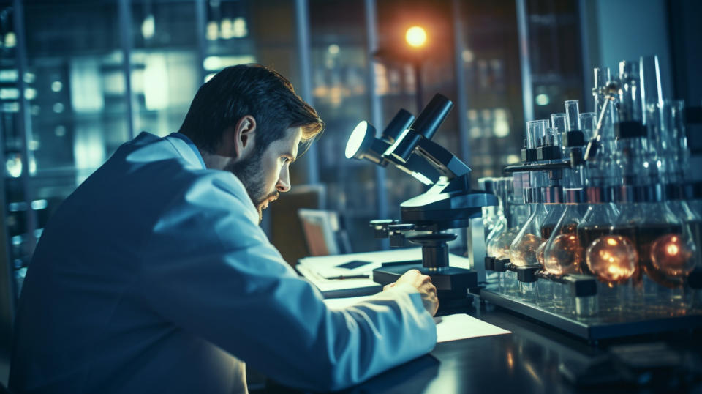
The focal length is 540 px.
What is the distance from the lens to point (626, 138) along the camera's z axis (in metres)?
0.94

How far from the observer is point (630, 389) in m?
0.67

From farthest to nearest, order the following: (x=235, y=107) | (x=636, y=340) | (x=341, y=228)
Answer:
(x=341, y=228), (x=235, y=107), (x=636, y=340)

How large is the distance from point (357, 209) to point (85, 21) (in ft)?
10.1

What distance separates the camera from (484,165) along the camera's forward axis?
17.9 feet

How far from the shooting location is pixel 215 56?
5.19 meters

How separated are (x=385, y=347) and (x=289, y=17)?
15.9ft

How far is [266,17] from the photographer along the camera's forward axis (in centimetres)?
524

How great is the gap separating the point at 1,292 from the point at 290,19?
3348mm

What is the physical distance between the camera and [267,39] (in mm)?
5223

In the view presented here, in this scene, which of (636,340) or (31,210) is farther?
(31,210)

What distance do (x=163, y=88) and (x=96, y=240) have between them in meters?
4.61

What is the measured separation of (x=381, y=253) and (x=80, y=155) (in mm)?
3993

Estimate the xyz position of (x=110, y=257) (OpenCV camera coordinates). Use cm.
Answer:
(-39, 10, 87)

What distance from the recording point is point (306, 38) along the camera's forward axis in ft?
16.9

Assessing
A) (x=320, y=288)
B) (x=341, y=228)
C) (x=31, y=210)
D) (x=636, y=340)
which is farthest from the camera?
(x=31, y=210)

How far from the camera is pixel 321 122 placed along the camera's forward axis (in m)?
1.40

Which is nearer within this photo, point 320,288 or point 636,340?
point 636,340

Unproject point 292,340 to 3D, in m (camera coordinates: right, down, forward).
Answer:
(-0.08, 0.20, 0.77)

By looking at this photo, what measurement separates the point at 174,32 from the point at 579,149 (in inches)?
193

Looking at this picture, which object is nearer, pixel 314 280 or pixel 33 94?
pixel 314 280

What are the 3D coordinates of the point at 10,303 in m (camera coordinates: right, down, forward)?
(-2.59, 0.81, 4.13)

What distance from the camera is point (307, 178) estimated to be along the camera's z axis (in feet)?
17.3
